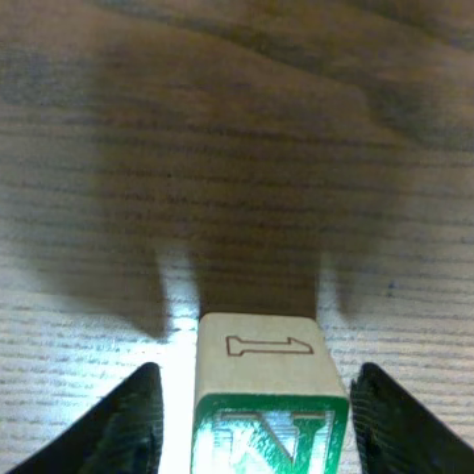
Input: Distance of the small wooden cube seen at <270, 419> from the lens? Give it in centimeters.
Output: The distance between the lens and the small wooden cube seen at <270, 419> is 7.8 cm.
Input: Lateral offset, tool tip to the small wooden cube seen at <270, 419>? Give it in centimeters.
Output: The side offset from the fingertips to the small wooden cube seen at <270, 419> works out to 0.4 cm right.
